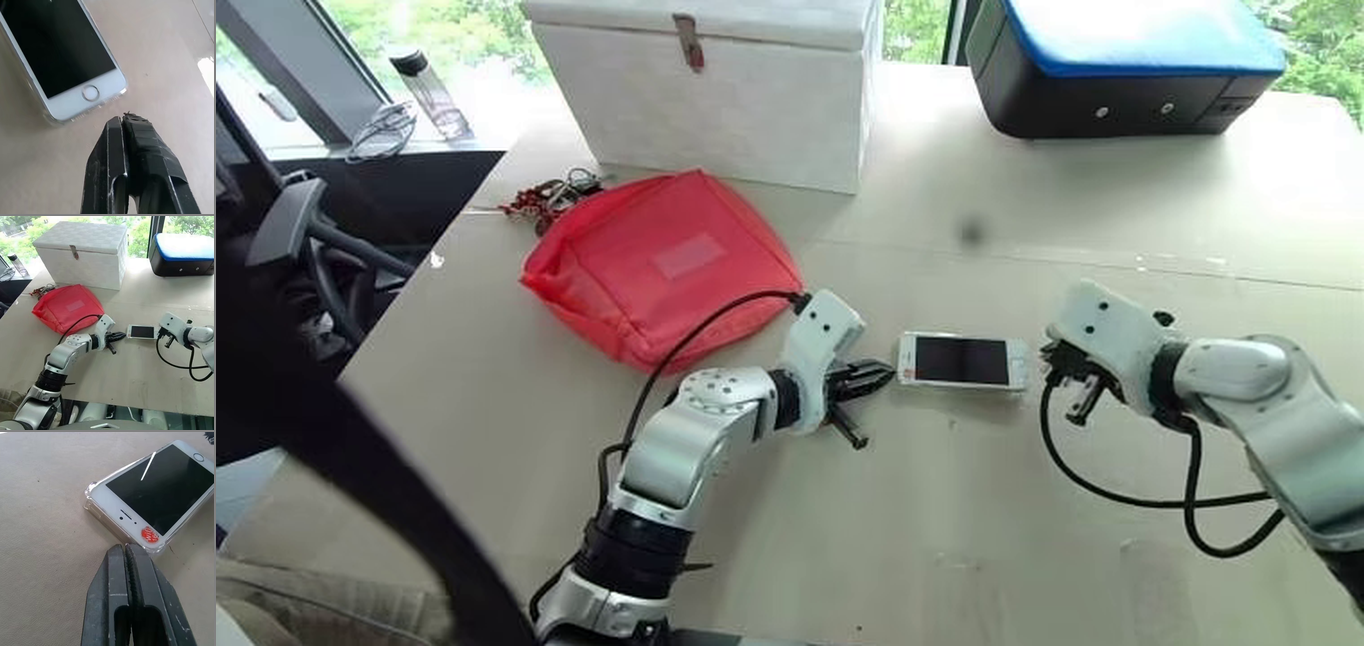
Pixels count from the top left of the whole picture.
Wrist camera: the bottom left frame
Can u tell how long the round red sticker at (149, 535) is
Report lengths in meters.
0.012 m
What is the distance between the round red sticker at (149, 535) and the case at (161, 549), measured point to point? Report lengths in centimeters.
1.1 cm
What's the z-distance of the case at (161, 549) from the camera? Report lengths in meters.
0.109 m
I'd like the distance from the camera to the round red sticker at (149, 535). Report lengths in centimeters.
11.0 cm
